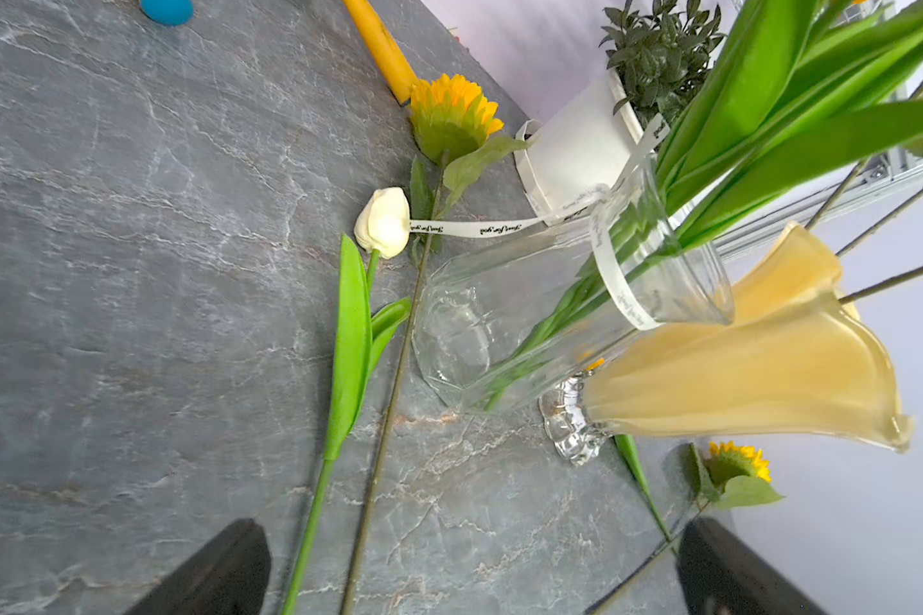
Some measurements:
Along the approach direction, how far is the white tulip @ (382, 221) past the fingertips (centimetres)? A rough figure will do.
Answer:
21
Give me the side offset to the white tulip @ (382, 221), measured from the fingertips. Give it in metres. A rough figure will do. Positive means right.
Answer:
-0.05
